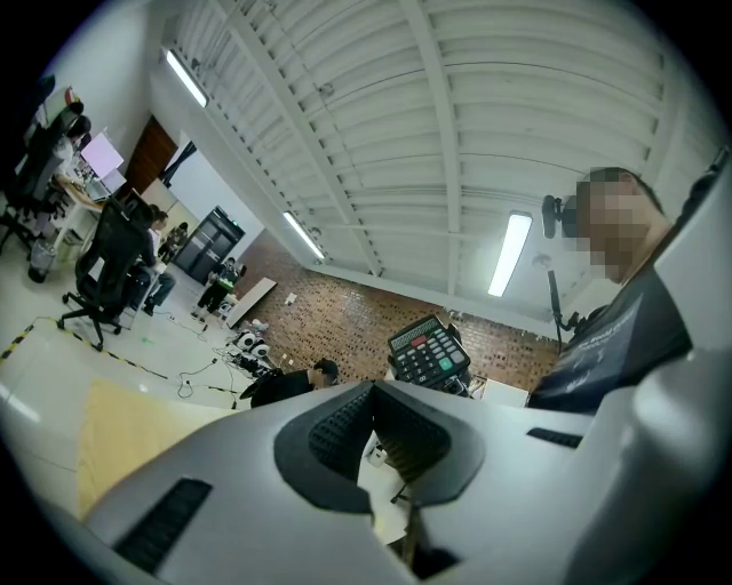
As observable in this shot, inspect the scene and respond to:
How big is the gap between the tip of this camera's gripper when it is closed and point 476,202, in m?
2.10

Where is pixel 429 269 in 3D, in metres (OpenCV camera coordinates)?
(1.051, -0.464, 2.948)

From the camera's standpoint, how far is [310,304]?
396.4cm

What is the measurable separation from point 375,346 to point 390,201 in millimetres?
2274

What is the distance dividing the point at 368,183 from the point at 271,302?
4125mm

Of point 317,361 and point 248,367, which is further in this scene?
point 317,361

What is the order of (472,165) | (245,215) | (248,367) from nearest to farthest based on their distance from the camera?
(472,165), (248,367), (245,215)

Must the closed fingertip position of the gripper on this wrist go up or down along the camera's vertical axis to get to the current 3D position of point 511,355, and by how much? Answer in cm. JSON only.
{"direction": "down", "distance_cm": 83.6}

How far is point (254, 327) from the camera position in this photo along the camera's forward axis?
3827mm

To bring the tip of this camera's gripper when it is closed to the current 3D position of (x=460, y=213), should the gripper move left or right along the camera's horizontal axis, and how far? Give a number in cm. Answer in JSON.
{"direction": "right", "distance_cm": 95.1}

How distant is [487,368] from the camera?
2.09 m

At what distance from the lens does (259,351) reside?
3313 millimetres

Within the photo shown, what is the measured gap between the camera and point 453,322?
8.657 feet

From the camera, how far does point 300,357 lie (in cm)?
329.3

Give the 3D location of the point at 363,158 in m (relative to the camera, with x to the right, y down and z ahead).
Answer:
(-0.079, -1.602, 1.708)

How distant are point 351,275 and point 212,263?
25.236 ft

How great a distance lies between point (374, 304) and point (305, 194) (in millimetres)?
2406

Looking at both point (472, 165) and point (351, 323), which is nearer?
point (472, 165)

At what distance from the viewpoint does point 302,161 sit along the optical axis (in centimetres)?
207.5

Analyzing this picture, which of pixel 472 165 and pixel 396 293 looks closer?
pixel 472 165

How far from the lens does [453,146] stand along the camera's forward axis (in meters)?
1.06

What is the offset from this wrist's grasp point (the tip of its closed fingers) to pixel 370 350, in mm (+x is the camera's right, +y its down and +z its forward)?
(-6, 896, 2791)

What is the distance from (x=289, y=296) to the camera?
4382mm

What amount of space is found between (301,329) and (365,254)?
2158mm

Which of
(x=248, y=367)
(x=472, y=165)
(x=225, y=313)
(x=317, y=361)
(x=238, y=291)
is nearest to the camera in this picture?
(x=472, y=165)

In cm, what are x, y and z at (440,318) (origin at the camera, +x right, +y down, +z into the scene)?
(118.3, 38.4, 275.6)

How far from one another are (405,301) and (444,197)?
6.268 ft
